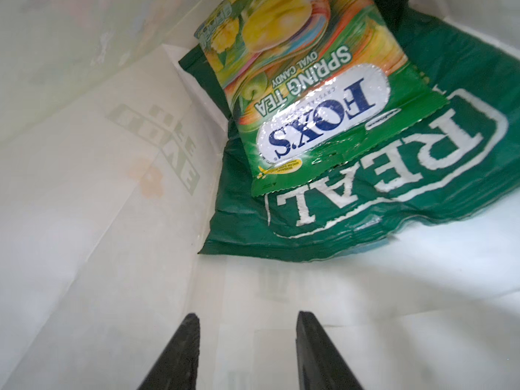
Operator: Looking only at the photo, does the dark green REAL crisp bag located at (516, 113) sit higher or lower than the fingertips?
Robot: The dark green REAL crisp bag located at (516, 113) is higher in the photo.
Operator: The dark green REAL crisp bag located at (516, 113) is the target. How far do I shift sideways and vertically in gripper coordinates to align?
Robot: Move 5.3 inches right and 2.4 inches up.
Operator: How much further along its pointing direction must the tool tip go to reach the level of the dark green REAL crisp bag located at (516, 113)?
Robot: Around 2.5 inches to go.
